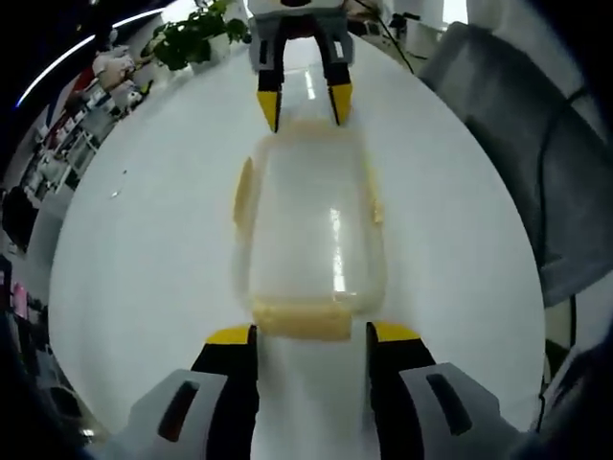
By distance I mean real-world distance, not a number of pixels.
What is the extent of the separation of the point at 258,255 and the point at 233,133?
18.1cm

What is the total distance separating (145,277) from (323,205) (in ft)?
0.68

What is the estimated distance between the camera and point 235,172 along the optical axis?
20.3 centimetres

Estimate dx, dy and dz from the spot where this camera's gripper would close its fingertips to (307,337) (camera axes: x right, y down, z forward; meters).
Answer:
(0.000, 0.023, 0.002)

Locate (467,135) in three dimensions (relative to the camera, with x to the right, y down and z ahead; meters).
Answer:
(0.215, -0.131, 0.196)

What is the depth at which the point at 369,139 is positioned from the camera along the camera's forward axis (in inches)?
7.91

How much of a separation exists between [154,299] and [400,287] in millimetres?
226

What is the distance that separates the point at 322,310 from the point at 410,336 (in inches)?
2.51

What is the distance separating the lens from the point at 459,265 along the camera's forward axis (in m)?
0.13

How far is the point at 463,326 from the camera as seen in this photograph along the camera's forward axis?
0.368 feet

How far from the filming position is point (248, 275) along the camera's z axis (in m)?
0.15

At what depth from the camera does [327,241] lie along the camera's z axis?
0.16 meters

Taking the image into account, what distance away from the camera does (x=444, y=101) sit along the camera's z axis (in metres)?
0.26

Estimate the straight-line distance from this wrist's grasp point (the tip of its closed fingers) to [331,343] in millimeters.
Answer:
32

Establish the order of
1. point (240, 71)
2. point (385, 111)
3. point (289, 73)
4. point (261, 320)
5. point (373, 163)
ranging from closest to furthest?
1. point (261, 320)
2. point (373, 163)
3. point (385, 111)
4. point (289, 73)
5. point (240, 71)

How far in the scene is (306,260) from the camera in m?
0.15

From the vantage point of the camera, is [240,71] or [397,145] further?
[240,71]

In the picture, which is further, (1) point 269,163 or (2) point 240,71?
(2) point 240,71

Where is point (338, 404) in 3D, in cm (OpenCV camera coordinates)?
(1.9, 12.2, 10.3)

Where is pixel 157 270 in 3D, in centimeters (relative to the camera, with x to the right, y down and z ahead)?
(-16.2, 4.2, 16.5)

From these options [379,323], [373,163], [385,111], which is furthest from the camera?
[385,111]

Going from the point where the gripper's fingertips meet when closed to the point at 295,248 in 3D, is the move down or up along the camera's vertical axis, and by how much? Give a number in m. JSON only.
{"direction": "up", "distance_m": 0.036}

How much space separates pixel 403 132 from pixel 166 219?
0.29m

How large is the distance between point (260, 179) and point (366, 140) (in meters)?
0.12

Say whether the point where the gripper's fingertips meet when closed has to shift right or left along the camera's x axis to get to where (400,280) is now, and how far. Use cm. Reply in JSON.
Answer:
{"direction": "right", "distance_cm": 6.8}

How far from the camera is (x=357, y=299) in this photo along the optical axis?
13.5 cm
